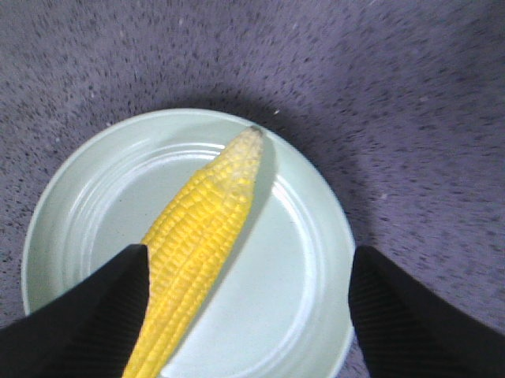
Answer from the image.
Along the approach direction, how far must the gripper still advance to reach the white plate? Use centimeters. Round it.
8 centimetres

The white plate: does the gripper go up or down in its camera picture to point straight at it?
down

which way to nudge the arm for the white plate, left or right
right

